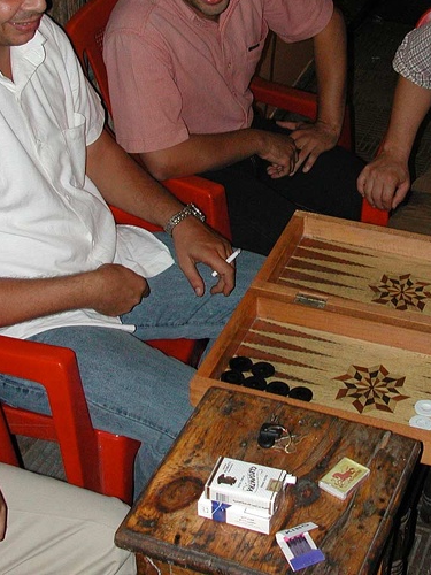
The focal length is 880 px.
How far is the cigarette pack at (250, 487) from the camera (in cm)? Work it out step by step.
Endpoints: (215, 467), (294, 484)
Physical span ≈ 14.0 cm
Apparent span = √((294 − 215)² + (484 − 467)²) = 81 px
Depth = focal length × physical span ÷ apparent span = 880 × 14.0 ÷ 81 = 152.1 cm
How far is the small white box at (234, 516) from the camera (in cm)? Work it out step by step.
Endpoints: (197, 504), (270, 523)
Physical span ≈ 12.8 cm
Apparent span = √((270 − 197)² + (523 − 504)²) = 75 px
Depth = focal length × physical span ÷ apparent span = 880 × 12.8 ÷ 75 = 150.2 cm
